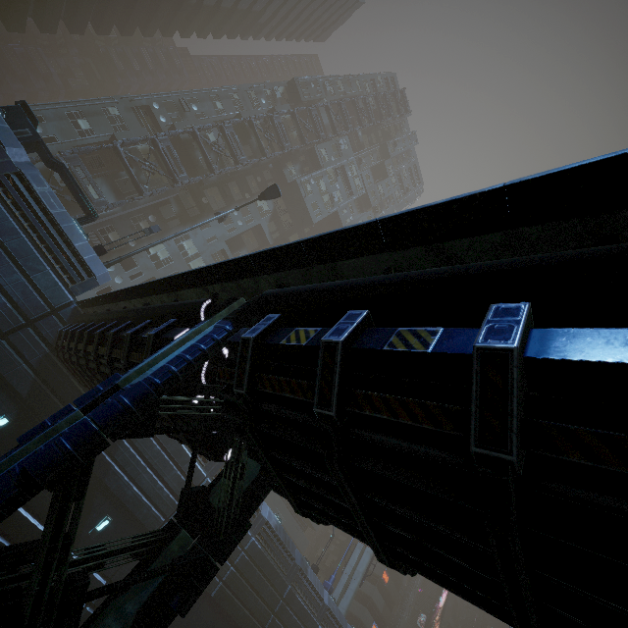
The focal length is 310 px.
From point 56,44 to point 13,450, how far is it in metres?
75.4

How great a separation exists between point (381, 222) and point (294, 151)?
44.3 metres

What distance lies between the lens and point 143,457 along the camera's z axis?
53.3 ft

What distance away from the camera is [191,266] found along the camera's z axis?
33125 mm

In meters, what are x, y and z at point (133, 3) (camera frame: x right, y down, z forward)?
(-20.54, -35.42, 35.81)

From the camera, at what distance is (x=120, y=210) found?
1066 inches

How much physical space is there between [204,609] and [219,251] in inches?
1219

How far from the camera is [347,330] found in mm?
2902

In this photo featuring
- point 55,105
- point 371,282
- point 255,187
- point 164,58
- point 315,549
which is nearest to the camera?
point 371,282

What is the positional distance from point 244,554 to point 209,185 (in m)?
33.9

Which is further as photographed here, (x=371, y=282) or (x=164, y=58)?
(x=164, y=58)

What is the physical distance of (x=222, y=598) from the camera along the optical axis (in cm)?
1911

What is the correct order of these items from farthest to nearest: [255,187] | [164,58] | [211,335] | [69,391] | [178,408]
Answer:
[164,58] → [255,187] → [69,391] → [178,408] → [211,335]

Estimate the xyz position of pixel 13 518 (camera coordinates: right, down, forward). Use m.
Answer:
(-12.11, 8.24, 12.64)

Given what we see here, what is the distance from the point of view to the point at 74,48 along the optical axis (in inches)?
2085

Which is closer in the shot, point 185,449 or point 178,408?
point 178,408

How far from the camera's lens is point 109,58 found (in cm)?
5409

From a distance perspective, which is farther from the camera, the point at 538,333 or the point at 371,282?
the point at 371,282

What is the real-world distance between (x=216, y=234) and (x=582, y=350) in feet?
121

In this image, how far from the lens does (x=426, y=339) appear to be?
2520 mm

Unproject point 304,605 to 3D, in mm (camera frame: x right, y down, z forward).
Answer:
(-715, 22400, 24094)

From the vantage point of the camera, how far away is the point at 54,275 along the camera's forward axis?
1386cm

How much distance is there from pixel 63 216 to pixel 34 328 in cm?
533
